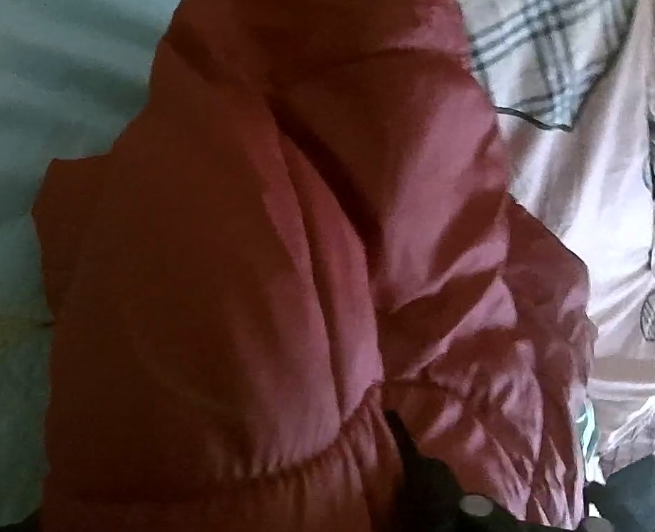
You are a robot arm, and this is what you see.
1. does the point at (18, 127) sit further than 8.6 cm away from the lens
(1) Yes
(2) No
1
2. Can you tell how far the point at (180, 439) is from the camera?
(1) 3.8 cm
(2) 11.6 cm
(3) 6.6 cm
3
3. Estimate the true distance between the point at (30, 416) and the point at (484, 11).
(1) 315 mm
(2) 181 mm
1
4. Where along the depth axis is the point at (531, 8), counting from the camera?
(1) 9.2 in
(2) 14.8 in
1
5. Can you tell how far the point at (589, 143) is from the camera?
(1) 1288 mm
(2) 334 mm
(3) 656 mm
2
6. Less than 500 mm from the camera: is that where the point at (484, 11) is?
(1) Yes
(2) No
1
